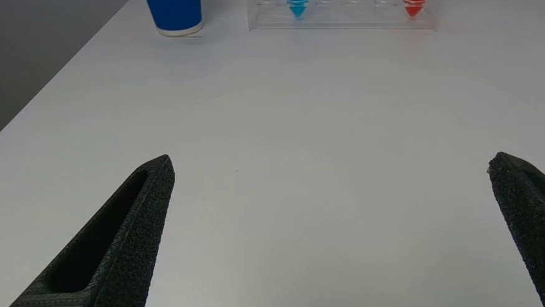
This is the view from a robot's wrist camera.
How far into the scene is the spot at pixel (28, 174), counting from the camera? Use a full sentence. The z-distance from the camera to the spot at pixel (28, 174) is 33.7cm.
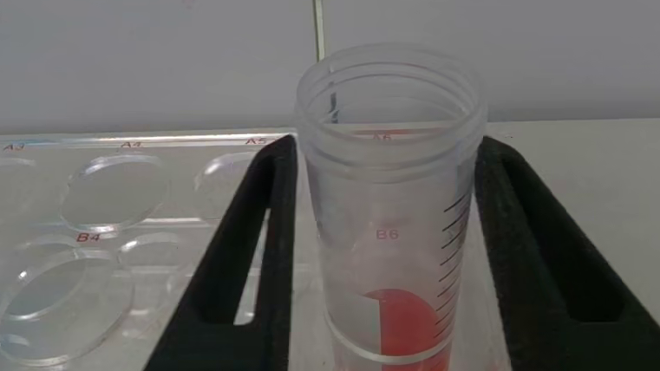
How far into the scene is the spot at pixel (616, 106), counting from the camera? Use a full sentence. The z-distance from the camera to the spot at pixel (616, 106) is 30.7cm.
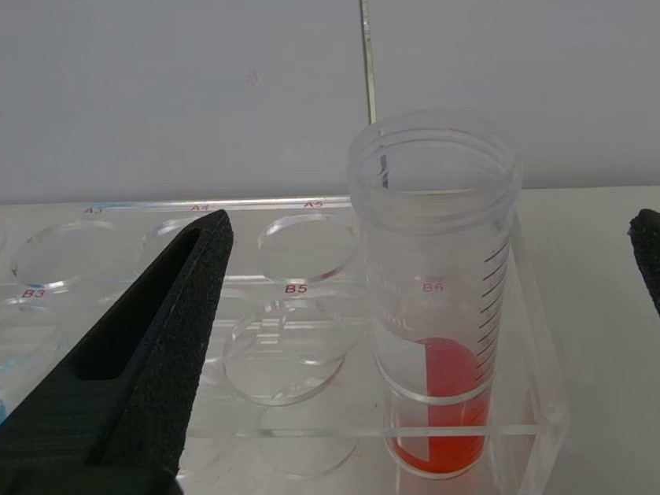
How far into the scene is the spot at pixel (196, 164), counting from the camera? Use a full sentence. The z-distance from the camera to the spot at pixel (196, 164) is 30.2cm.
